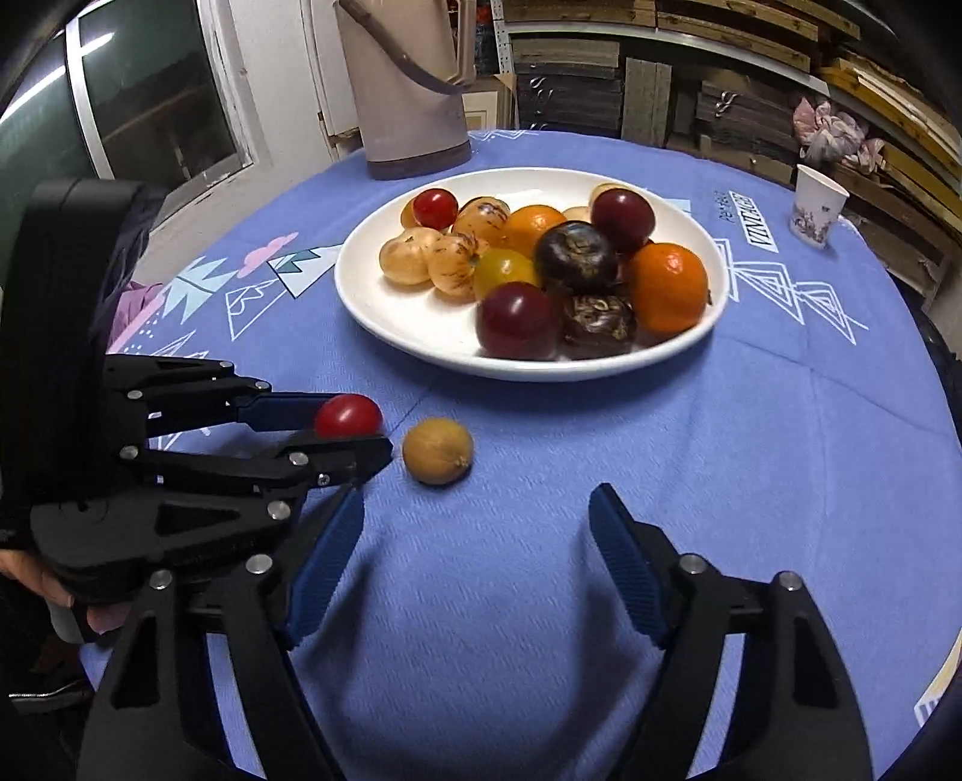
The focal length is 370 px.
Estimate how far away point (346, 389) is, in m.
0.20
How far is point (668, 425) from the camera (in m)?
0.16
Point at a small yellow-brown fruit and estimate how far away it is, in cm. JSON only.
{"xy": [436, 451], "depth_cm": 14.2}
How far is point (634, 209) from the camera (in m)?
0.18
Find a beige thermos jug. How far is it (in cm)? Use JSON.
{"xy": [409, 91], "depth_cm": 33.5}
